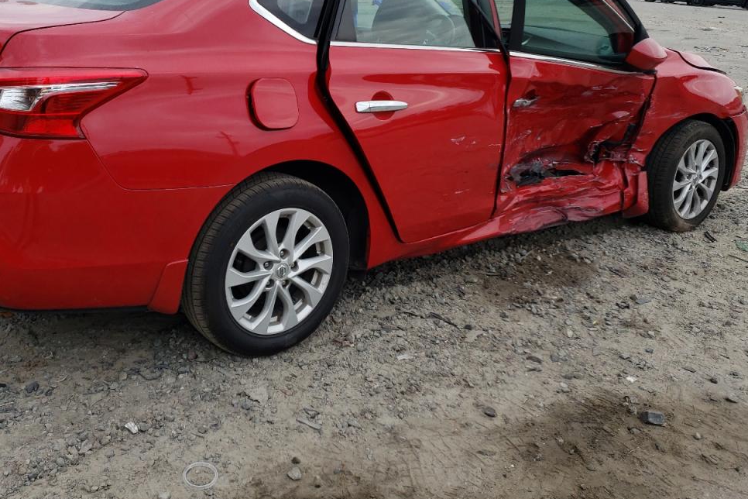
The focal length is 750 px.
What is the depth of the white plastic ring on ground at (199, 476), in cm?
231.4
